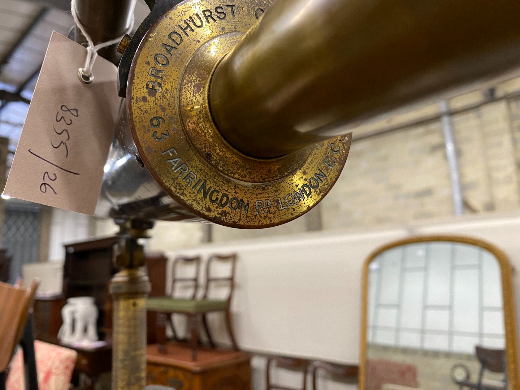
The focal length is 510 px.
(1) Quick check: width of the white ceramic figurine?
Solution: about 1.0 feet
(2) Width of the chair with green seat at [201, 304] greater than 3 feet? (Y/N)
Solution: N
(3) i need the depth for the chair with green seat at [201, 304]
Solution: about 12.0 feet
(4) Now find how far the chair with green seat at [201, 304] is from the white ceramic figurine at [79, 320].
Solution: about 4.7 feet
